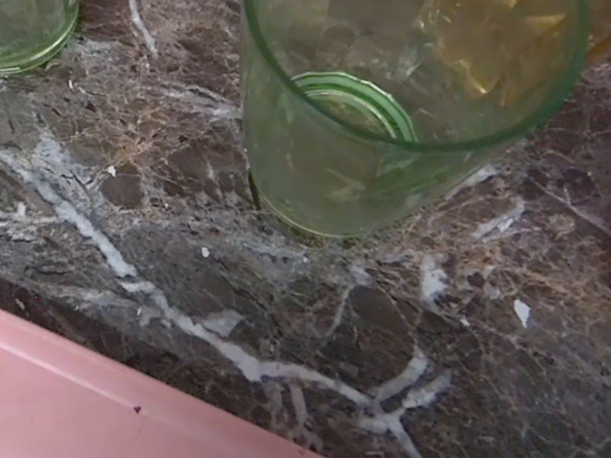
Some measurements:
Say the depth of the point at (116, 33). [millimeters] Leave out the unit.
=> 250
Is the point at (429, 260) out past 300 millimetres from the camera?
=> no
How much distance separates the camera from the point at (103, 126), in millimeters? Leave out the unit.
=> 236
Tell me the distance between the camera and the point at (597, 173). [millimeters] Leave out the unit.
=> 269
